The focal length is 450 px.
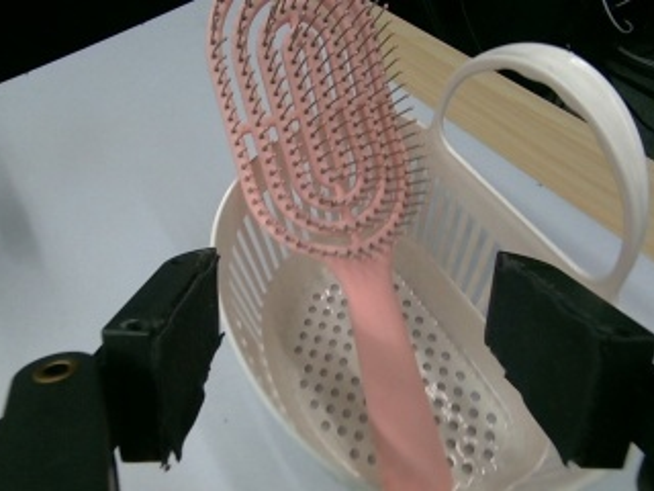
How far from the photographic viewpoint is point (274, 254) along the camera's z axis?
21.8cm

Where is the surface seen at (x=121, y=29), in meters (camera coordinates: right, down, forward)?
(-0.252, -0.264, 0.532)

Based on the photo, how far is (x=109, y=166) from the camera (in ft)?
1.125

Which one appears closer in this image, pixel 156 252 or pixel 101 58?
pixel 156 252

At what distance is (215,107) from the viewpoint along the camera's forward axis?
0.375 m

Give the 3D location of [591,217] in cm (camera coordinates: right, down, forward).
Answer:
(16.5, -1.7, 28.3)

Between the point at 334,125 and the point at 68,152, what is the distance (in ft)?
0.950

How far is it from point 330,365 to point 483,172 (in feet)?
0.573

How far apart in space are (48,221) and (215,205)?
4.89 inches

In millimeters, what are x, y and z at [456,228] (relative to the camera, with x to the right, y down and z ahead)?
(65, -9, 227)

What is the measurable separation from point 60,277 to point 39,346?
0.160 ft

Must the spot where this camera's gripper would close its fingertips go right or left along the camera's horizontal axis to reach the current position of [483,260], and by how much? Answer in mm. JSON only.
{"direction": "right", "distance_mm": 72}

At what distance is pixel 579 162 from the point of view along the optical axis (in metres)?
0.332

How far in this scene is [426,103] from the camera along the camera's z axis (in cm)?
36.3

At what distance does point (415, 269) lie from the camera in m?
0.248

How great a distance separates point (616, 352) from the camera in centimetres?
6.7

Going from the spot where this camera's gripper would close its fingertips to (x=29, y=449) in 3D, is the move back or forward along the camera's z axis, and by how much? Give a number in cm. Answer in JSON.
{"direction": "back", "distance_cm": 6.3}

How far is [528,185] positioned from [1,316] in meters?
0.353

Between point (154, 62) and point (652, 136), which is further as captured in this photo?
point (652, 136)

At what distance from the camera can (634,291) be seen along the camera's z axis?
25.2 centimetres

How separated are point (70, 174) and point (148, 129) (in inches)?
2.79

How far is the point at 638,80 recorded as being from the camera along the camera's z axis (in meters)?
1.390

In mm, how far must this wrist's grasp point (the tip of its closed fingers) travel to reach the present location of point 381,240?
65

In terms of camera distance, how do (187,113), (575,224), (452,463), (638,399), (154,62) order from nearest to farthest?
1. (638,399)
2. (452,463)
3. (575,224)
4. (187,113)
5. (154,62)

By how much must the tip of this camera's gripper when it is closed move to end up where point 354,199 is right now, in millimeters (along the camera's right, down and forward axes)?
(6, -24, 59)

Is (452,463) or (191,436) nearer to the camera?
(452,463)

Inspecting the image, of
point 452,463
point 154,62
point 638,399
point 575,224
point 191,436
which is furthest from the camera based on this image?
point 154,62
